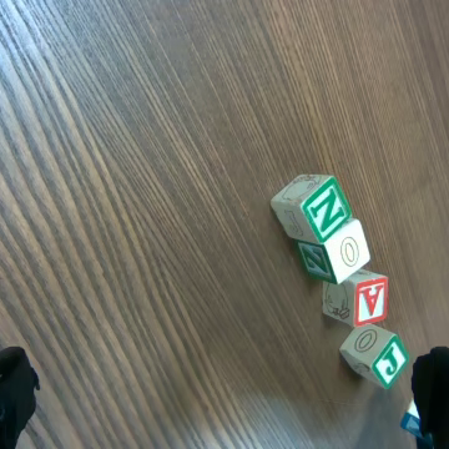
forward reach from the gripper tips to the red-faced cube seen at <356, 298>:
135mm
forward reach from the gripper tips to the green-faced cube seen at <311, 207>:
136mm
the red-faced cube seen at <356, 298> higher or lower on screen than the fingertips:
higher
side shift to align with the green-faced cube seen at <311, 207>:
right 45mm
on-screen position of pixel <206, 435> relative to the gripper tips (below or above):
below
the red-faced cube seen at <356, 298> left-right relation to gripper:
right
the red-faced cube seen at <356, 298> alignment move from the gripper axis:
right 79mm, down 79mm
